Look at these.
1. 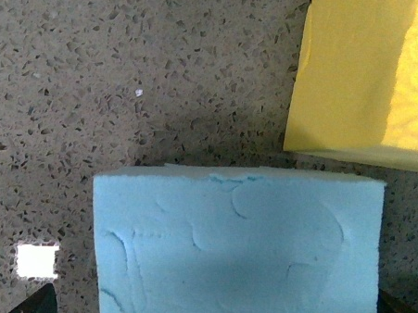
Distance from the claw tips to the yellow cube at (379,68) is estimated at 3 inches.
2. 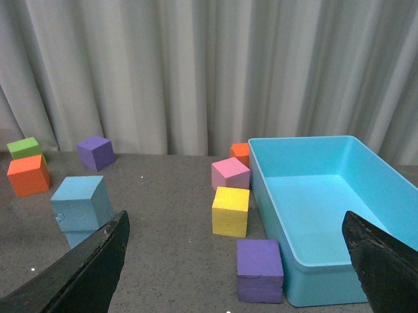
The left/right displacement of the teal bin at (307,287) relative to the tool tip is 4 inches to the right.
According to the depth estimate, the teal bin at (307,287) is 12 inches from the camera.
